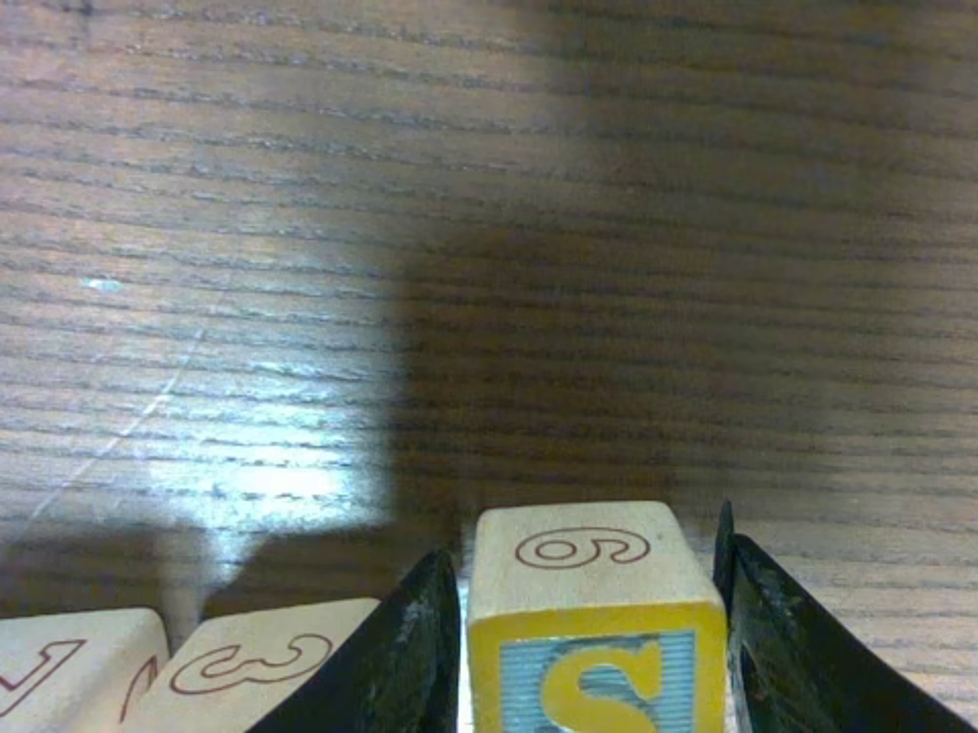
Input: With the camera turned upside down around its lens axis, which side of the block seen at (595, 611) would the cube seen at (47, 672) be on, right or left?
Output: right
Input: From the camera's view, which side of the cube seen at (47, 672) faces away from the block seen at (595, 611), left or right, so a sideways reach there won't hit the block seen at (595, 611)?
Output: left
